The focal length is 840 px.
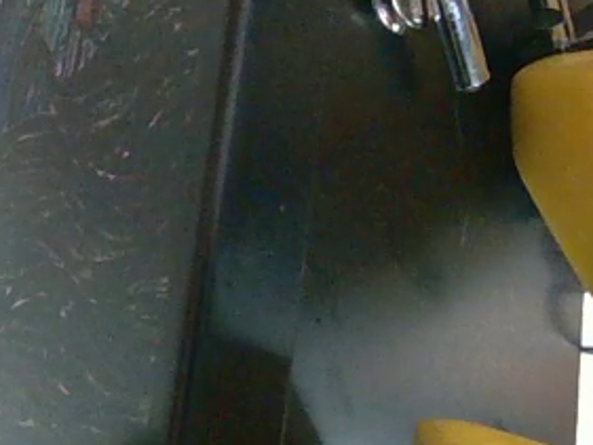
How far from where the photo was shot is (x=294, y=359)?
10.2 cm

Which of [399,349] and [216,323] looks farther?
[399,349]

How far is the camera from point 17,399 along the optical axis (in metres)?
0.108

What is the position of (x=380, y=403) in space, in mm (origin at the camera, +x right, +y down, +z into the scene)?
(11, 24, 116)

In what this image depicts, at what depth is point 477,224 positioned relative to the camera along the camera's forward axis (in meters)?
0.132

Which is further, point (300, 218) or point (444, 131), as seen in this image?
point (444, 131)

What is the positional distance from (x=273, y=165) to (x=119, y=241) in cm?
2.1

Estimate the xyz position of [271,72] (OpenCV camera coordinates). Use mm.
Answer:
(-3, -17, 96)

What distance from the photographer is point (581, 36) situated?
13.3 cm

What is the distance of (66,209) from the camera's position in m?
0.109

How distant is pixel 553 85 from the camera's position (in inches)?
4.59

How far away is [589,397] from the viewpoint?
19.87 inches

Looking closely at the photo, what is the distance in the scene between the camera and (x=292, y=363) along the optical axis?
0.101 metres

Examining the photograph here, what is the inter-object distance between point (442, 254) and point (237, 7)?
0.168 ft

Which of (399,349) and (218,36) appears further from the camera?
(399,349)

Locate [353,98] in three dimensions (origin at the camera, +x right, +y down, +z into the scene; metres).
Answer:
(0.007, -0.016, 0.110)

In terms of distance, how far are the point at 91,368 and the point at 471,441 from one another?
0.140ft

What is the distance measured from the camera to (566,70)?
114 millimetres

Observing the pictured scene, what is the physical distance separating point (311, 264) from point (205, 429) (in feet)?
0.082

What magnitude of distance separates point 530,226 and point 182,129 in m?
0.070
